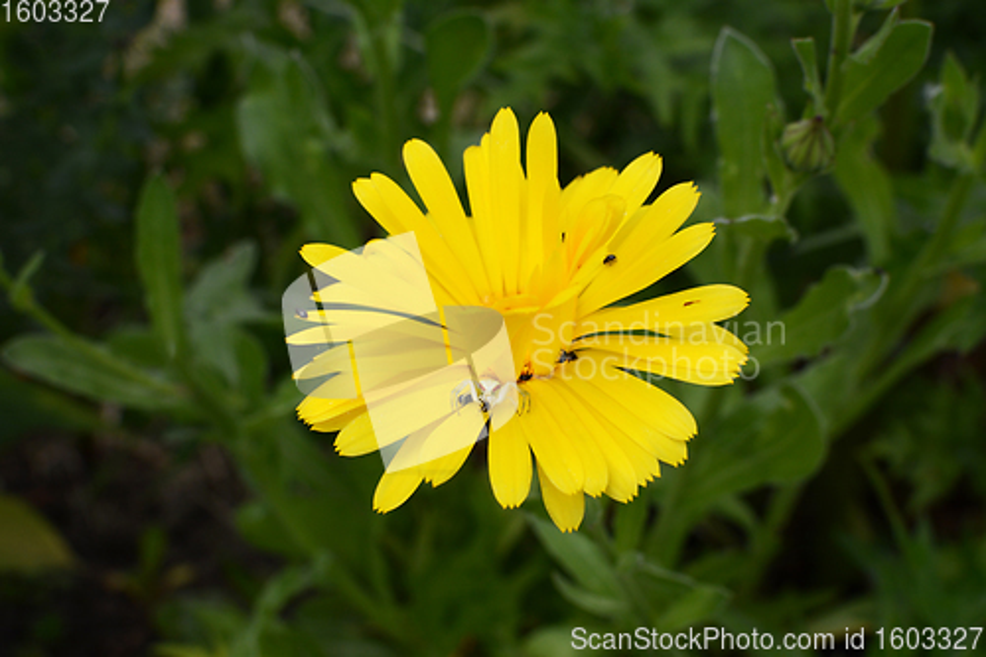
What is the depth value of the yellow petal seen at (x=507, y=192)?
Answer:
It's about 6.2 inches away.
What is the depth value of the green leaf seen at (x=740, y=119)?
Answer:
It's about 8.0 inches away.
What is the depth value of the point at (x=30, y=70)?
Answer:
It's about 11.2 inches away.
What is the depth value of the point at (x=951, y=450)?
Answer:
It's about 11.4 inches away.
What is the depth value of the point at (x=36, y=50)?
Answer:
It's about 11.2 inches away.
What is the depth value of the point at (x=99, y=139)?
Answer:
It's about 11.3 inches away.
